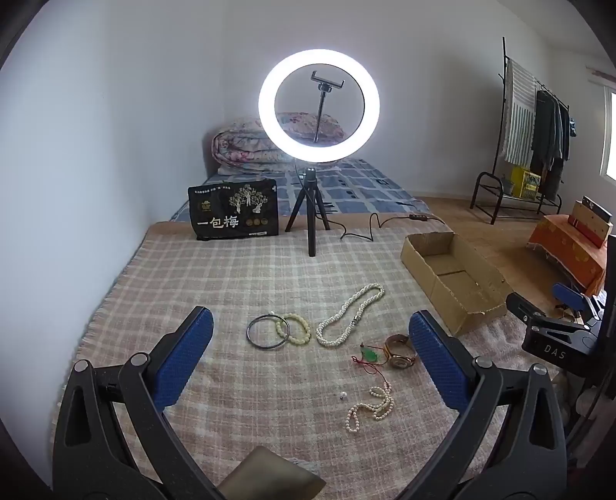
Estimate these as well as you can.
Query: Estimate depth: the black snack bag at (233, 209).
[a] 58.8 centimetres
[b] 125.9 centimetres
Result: [a] 58.8 centimetres
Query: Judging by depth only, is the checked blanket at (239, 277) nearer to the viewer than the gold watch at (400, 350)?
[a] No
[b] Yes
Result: [a] No
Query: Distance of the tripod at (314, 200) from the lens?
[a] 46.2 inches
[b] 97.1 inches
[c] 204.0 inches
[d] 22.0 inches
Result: [d] 22.0 inches
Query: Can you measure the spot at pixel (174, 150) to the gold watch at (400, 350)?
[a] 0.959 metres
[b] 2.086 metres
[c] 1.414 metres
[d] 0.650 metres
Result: [a] 0.959 metres
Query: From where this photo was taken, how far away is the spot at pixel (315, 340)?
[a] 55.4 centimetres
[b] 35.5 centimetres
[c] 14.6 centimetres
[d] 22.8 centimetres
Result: [b] 35.5 centimetres
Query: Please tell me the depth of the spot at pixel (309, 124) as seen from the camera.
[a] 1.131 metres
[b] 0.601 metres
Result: [a] 1.131 metres
